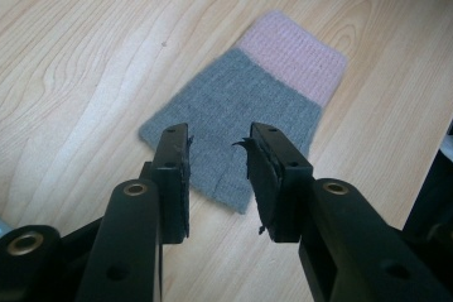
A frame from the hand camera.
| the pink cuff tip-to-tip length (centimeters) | 8.7 |
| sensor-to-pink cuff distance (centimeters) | 22.7 |
